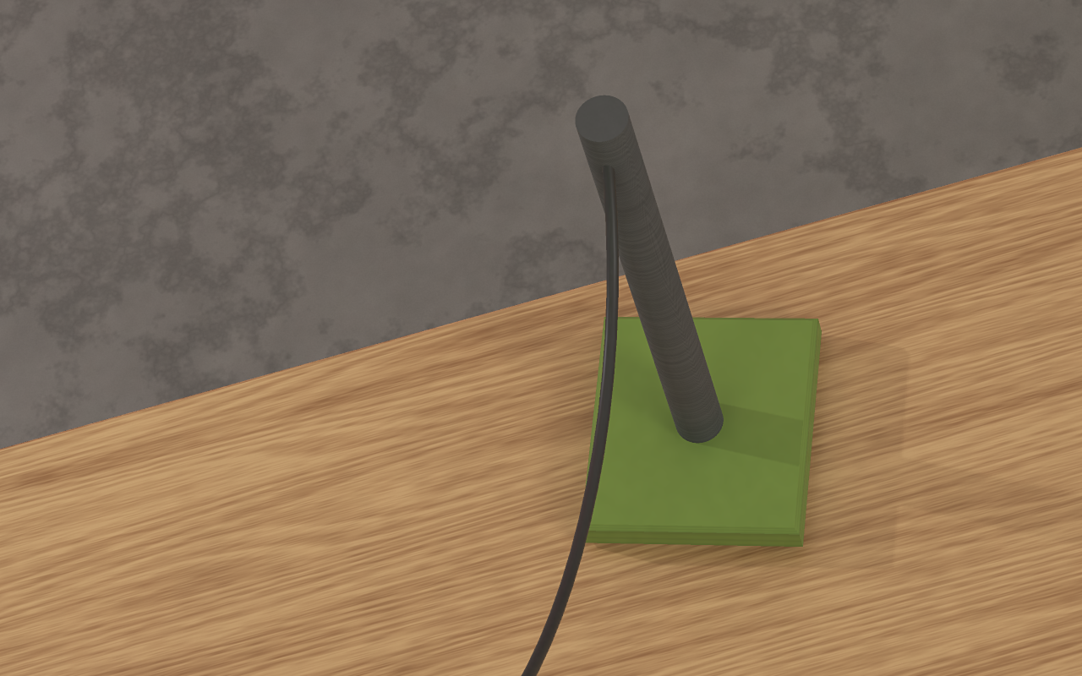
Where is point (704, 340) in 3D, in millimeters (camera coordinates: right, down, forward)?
(64, 1, 1905)

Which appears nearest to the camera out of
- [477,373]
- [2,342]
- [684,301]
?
[684,301]

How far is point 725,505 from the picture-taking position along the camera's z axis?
1.87 metres

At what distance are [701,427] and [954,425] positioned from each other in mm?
100

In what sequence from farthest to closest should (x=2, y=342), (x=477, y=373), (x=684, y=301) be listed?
(x=2, y=342)
(x=477, y=373)
(x=684, y=301)

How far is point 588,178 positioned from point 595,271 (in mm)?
64

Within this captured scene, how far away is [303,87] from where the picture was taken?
2.95 m

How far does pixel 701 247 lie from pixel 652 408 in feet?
3.13

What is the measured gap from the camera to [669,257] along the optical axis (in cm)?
176.8

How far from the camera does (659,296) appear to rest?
1782 millimetres

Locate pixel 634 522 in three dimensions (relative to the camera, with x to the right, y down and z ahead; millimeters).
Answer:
(36, 71, 1873)

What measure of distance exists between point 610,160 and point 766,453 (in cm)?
22.0

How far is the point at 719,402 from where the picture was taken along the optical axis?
189.1 cm

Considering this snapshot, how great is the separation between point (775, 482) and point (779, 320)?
7.1cm

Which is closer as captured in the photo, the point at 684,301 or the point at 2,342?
the point at 684,301

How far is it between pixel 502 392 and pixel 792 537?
140 millimetres

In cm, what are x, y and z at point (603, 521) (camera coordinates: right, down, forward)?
(2.4, 7.1, 187.6)

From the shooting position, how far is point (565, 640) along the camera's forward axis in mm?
1871

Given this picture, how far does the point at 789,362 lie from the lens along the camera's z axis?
1894 millimetres

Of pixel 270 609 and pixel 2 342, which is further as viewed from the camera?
pixel 2 342

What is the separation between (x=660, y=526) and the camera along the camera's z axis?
1871 mm

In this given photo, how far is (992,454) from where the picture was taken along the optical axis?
187.7cm

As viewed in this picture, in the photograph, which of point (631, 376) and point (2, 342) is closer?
point (631, 376)
